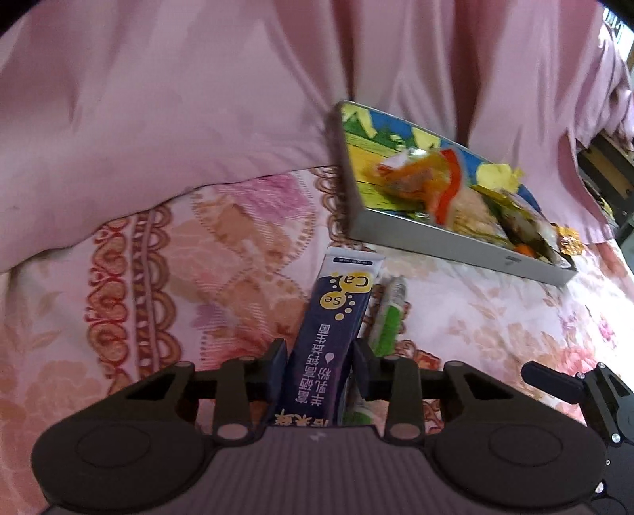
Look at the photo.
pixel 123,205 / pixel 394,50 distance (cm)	38.8
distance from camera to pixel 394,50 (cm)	31.3
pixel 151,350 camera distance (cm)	13.9
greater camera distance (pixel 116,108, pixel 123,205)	pixel 116,108
